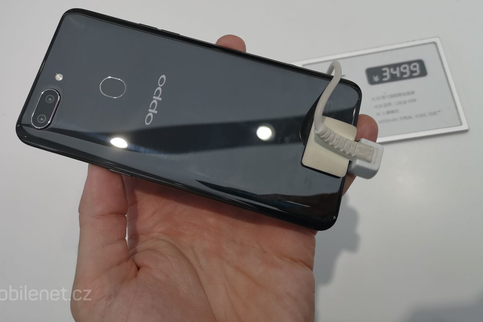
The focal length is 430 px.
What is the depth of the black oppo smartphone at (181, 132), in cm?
21.1
